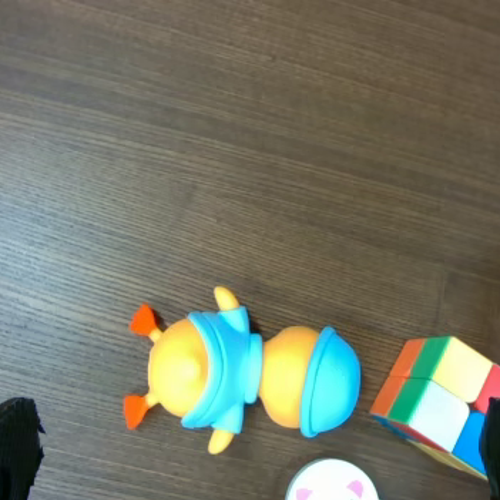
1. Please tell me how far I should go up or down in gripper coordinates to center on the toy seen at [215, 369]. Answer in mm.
down 66 mm
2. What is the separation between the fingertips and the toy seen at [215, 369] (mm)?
around 117 mm
